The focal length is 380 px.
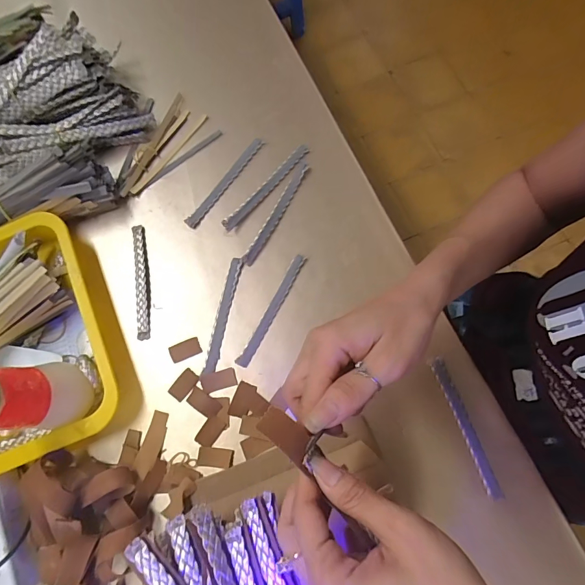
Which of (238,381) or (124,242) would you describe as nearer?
(238,381)

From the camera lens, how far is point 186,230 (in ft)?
1.48

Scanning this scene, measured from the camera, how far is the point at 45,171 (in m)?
0.40

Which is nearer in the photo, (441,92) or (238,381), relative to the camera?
(238,381)

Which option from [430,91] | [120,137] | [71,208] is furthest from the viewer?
[430,91]

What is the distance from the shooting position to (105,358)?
1.231ft

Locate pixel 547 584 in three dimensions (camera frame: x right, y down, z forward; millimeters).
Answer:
(236, 271, 353)

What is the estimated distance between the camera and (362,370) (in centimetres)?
22.9

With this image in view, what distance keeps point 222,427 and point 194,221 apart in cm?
23.9

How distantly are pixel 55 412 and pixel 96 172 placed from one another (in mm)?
265

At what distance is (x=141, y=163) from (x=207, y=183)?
8.6 cm

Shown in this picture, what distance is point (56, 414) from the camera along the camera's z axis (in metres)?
0.35

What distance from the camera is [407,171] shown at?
1320 mm

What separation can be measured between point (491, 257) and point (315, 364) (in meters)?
0.19

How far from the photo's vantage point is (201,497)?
358 mm

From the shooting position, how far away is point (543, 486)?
0.38 m

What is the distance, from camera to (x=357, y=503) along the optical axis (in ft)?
0.66

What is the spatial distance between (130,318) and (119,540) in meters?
0.22

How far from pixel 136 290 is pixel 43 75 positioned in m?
0.26

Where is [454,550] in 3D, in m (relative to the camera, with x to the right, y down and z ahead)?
(0.079, 0.127, 0.185)

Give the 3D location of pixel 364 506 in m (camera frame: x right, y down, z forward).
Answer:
(0.038, 0.115, 0.200)

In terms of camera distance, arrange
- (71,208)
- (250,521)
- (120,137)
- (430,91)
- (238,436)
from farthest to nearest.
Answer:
(430,91) → (120,137) → (71,208) → (238,436) → (250,521)

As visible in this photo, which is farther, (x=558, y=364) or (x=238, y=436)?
(x=238, y=436)
